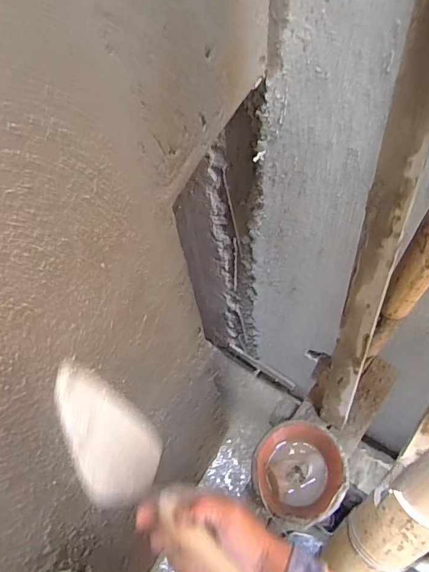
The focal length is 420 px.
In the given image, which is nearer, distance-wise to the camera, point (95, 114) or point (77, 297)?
point (95, 114)

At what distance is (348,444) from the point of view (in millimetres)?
1238

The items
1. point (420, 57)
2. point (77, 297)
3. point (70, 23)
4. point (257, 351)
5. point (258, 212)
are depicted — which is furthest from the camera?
point (257, 351)

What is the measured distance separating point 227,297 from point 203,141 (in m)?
1.52

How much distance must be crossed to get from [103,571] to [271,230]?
1.41 meters

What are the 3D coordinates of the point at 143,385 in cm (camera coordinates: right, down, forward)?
(-21.1, 30.1, 125.6)

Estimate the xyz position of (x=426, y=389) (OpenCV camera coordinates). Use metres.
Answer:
(0.846, 0.414, 1.617)

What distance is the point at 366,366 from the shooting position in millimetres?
1324

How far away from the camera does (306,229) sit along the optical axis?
152.4cm

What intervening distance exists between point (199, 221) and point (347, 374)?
1.12m

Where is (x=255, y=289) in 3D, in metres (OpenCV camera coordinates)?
(0.214, 0.021, 2.156)

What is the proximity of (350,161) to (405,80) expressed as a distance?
0.53 metres

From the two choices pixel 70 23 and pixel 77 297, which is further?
pixel 77 297

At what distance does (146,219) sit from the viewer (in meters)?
0.90

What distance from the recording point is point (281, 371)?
281.1cm

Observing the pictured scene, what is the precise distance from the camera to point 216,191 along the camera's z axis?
5.711ft

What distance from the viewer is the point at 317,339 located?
6.821ft

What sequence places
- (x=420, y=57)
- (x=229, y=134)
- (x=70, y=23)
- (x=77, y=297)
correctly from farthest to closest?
(x=229, y=134) → (x=77, y=297) → (x=420, y=57) → (x=70, y=23)

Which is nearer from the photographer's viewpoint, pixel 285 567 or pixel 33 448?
pixel 285 567

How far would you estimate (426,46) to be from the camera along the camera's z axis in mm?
624

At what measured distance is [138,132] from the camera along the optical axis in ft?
2.53

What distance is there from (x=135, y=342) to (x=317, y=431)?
0.54 metres

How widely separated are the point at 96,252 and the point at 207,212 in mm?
1123
